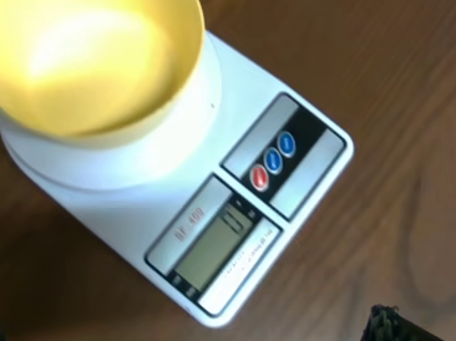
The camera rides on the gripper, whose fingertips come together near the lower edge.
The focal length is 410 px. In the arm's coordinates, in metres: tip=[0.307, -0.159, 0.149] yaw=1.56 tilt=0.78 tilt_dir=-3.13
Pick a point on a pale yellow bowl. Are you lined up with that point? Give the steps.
Pale yellow bowl: pixel (89, 32)
Where the gripper would land if lowered vertically: (187, 331)
Offset right in the image ≈ -0.063 m
Offset up in the image ≈ 0.175 m
Image right, in the arm's axes = (cos(yaw), sin(yaw)) = (cos(1.56), sin(1.56)) = (0.011, 1.000)
Image up, in the arm's axes = (-sin(yaw), cos(yaw)) = (-1.000, 0.011)
Move = offset right * image right + offset up * image up = -0.063 * (0.011, 1.000) + 0.175 * (-1.000, 0.011) = (-0.176, -0.061) m
New position = tip + move = (0.307, -0.159) + (-0.176, -0.061) = (0.131, -0.220) m
Length of the move = sqrt((-0.176)^2 + (-0.061)^2) = 0.186 m
Lined up (within 0.02 m)? 0.186 >= 0.02, so no
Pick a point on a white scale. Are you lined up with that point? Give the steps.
White scale: pixel (197, 198)
Where the gripper would land if lowered vertically: (187, 331)
Offset right in the image ≈ 0.004 m
Offset up in the image ≈ 0.076 m
Image right, in the arm's axes = (cos(yaw), sin(yaw)) = (cos(1.56), sin(1.56)) = (0.011, 1.000)
Image up, in the arm's axes = (-sin(yaw), cos(yaw)) = (-1.000, 0.011)
Move = offset right * image right + offset up * image up = 0.004 * (0.011, 1.000) + 0.076 * (-1.000, 0.011) = (-0.076, 0.005) m
New position = tip + move = (0.307, -0.159) + (-0.076, 0.005) = (0.231, -0.154) m
Length of the move = sqrt((-0.076)^2 + 0.005^2) = 0.076 m
Lined up (within 0.02 m)? 0.076 >= 0.02, so no
